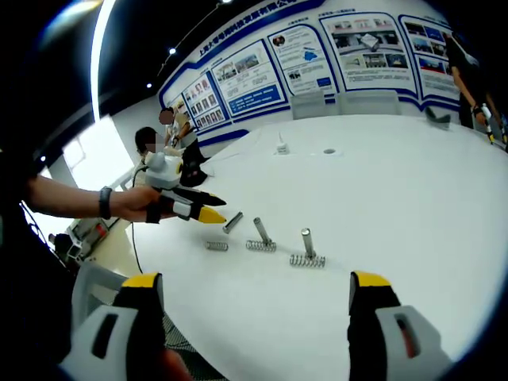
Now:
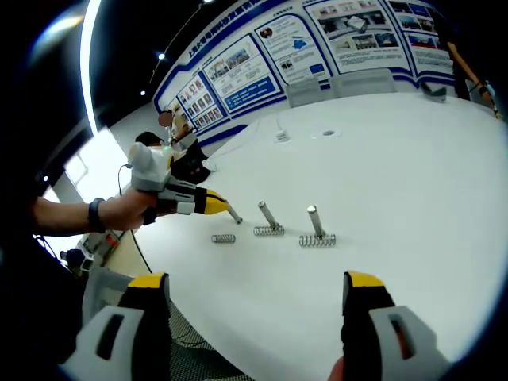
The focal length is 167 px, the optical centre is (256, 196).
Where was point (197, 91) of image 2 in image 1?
[202, 91]
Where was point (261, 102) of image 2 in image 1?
[265, 109]
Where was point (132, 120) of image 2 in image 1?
[135, 111]
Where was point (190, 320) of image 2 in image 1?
[178, 323]
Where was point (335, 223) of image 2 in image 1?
[326, 245]
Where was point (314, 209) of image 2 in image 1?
[308, 232]
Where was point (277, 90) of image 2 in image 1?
[282, 99]
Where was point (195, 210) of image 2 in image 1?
[191, 215]
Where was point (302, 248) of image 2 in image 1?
[291, 267]
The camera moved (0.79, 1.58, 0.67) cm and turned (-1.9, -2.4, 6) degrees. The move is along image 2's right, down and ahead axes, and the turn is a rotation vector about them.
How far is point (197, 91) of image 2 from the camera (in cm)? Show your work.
Match in image 1: (202, 91)
Lens distortion: too large to triangulate
Depth ≈ 266.3 cm
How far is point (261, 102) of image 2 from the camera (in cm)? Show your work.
Match in image 1: (265, 109)
Lens distortion: too large to triangulate
Depth ≈ 230.3 cm
